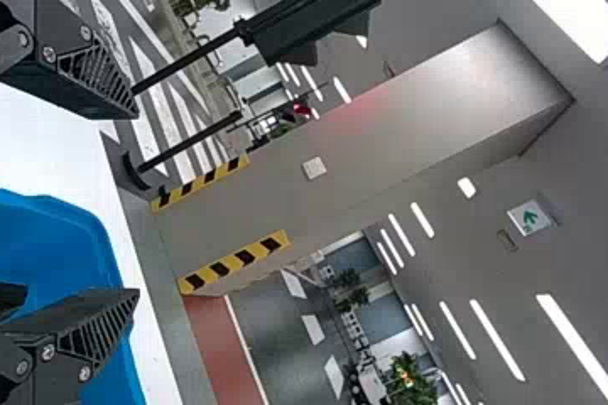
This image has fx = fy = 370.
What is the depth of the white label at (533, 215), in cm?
281.7
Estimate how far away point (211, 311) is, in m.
2.958
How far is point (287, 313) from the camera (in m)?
5.694
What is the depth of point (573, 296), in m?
3.173
